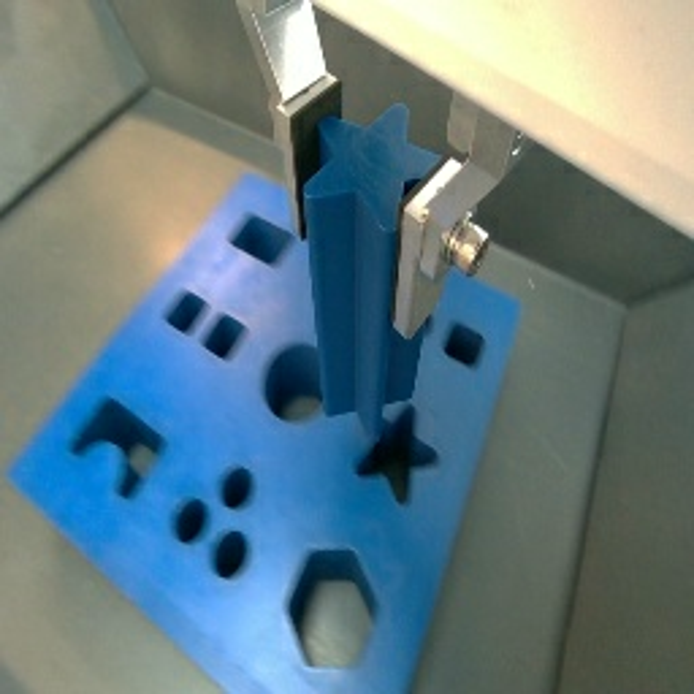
Distance of pixel (635, 177) from the lens? Report lengths in centimeters. Answer in JSON.
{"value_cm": 6.5}
At which pixel can you see the wide blue block, and how far away, in centimeters? Answer in JSON.
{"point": [164, 407], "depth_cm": 24.7}
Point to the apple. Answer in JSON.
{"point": null}
